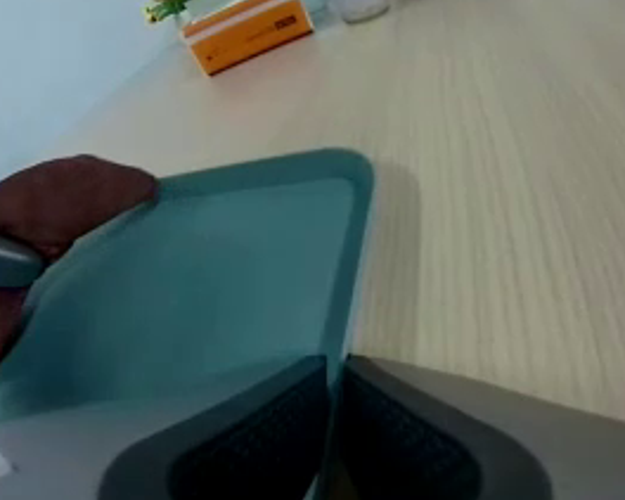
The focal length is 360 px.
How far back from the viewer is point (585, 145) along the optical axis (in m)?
0.134

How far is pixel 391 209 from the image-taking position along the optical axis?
0.161m

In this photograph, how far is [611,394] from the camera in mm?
80

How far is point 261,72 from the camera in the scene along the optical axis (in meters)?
0.372

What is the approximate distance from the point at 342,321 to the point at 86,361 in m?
0.135

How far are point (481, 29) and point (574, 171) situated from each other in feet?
0.654

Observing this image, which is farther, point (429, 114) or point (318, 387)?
point (429, 114)

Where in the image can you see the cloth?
(53, 209)

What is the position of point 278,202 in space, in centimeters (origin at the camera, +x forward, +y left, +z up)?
(18.9, 1.8, 2.5)

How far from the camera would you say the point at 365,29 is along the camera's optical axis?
1.144 feet

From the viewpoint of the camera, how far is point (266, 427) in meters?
0.085

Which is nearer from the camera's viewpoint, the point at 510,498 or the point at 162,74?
the point at 510,498

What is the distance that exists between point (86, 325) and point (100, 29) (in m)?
1.159

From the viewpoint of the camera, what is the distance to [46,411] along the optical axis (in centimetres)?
16.5

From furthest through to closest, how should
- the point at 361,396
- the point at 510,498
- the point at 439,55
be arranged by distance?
the point at 439,55 > the point at 361,396 > the point at 510,498

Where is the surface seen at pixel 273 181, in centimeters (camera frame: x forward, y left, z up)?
(20.2, 2.3, 3.9)

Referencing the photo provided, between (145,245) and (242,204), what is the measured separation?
0.065 metres

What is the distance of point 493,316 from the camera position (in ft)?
0.364
